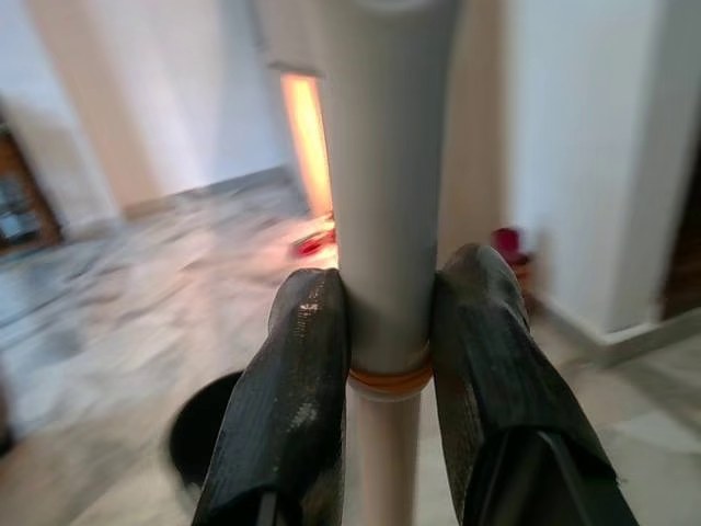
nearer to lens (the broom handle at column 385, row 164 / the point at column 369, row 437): broom handle at column 385, row 164
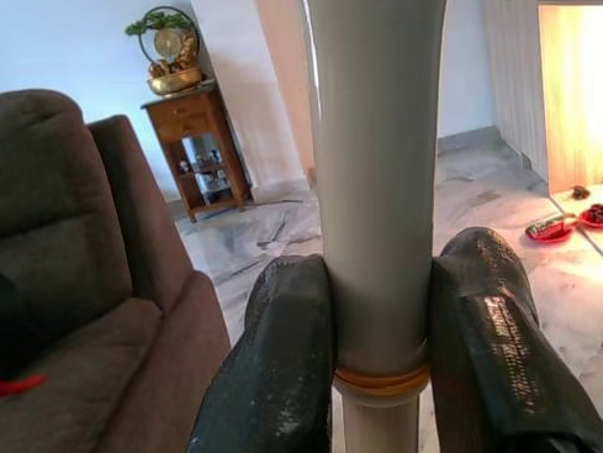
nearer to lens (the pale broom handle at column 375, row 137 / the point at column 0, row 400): pale broom handle at column 375, row 137
